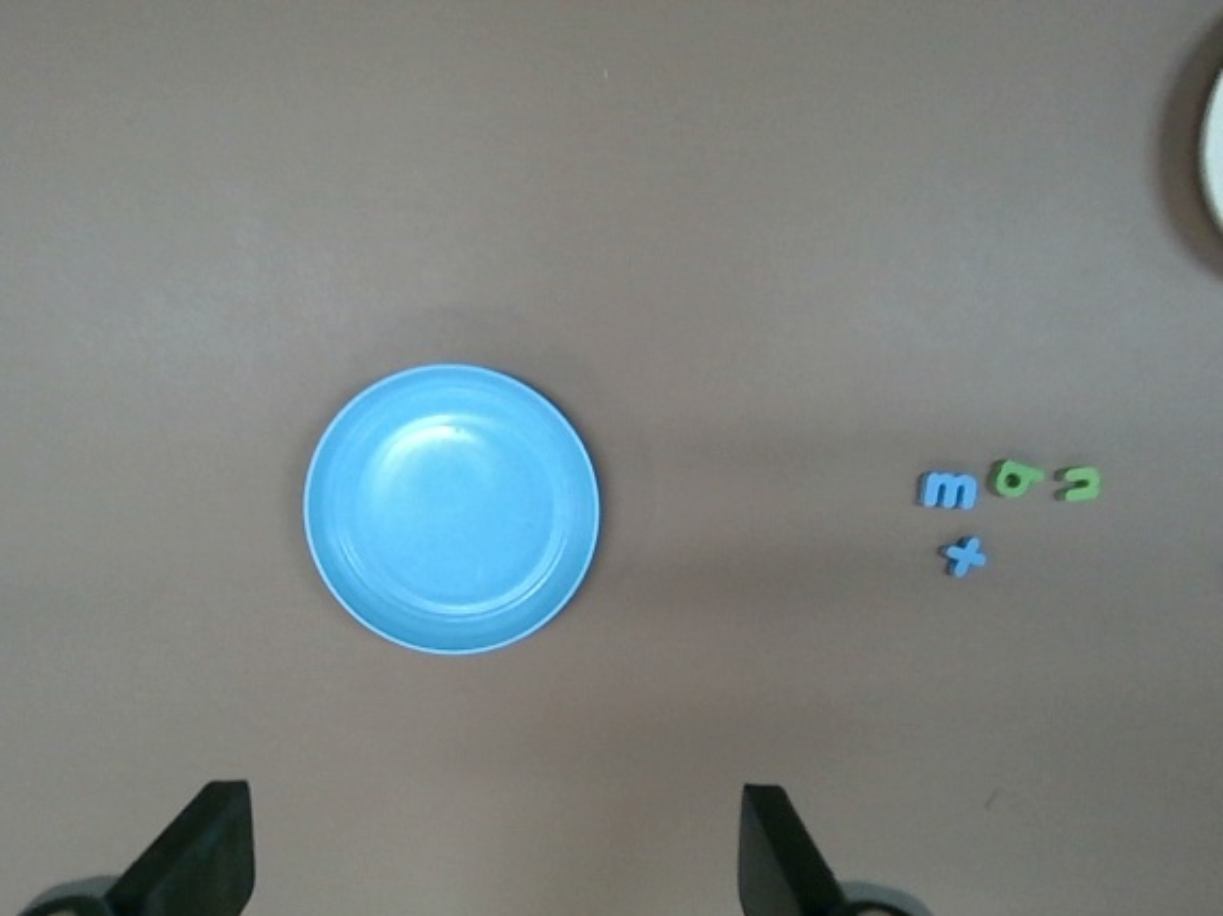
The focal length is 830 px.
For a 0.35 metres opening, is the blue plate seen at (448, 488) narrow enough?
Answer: Yes
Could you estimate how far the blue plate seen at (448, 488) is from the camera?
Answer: 0.579 metres
